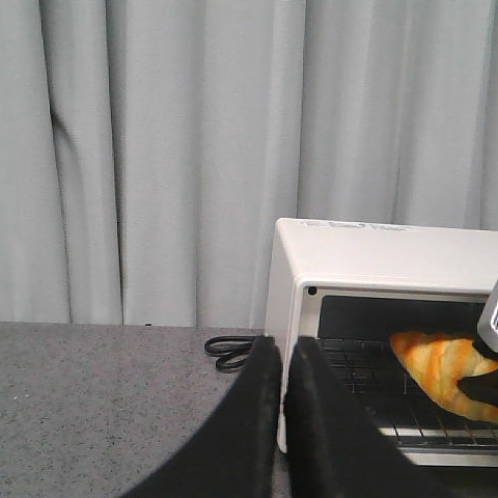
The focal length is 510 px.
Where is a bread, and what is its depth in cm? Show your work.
Pixel: (437, 358)
Edges: (437, 402), (475, 350)
Apparent size = sqrt((475 - 437)^2 + (402 - 350)^2) = 64 px
Actual size: about 6.2 cm
Depth = focal length * actual size / apparent size = 510 * 6.2 / 64 = 49.4 cm
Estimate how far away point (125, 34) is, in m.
0.642
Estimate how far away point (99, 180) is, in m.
0.680
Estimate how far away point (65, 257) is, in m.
0.722
